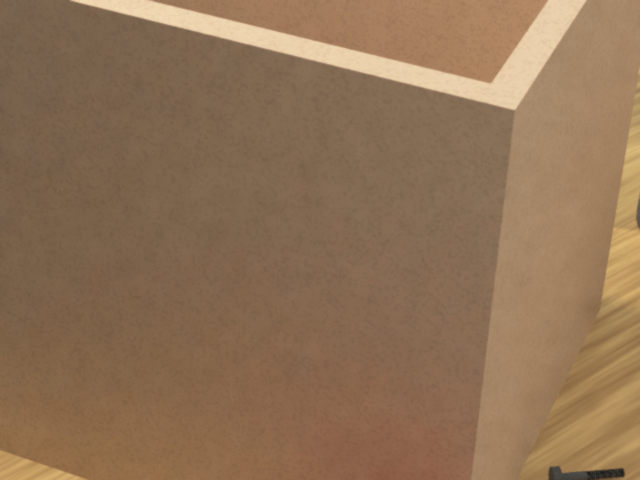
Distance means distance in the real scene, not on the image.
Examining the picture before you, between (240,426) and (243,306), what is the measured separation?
0.189ft

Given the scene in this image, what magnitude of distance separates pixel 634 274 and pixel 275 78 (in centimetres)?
32.6

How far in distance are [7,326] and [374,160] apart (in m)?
0.19

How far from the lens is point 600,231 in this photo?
767 mm

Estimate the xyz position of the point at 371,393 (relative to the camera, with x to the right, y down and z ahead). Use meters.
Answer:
(0.018, 0.055, 0.634)

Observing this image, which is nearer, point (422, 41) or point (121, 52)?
point (121, 52)

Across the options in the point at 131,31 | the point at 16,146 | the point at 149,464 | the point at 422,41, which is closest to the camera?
the point at 131,31

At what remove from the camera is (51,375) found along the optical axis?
69.7 centimetres

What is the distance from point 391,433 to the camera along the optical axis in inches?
25.24

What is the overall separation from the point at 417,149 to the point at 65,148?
0.14m

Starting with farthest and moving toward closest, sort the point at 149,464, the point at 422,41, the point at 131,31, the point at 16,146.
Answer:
the point at 422,41
the point at 149,464
the point at 16,146
the point at 131,31

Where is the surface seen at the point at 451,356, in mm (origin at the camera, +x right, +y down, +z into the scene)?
(45, 40, 610)

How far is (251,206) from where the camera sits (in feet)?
2.00

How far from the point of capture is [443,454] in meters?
0.64

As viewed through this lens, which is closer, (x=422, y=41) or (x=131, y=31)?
(x=131, y=31)

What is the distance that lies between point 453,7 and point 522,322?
168 millimetres

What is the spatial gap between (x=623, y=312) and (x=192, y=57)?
0.32 meters

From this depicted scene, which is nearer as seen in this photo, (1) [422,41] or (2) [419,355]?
(2) [419,355]

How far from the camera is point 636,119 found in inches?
37.91

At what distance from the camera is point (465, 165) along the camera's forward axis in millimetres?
565

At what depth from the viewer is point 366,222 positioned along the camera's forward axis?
59.3cm

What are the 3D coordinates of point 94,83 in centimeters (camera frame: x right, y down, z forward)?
(-7.7, -5.3, 60.8)

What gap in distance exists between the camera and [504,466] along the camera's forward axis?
695mm
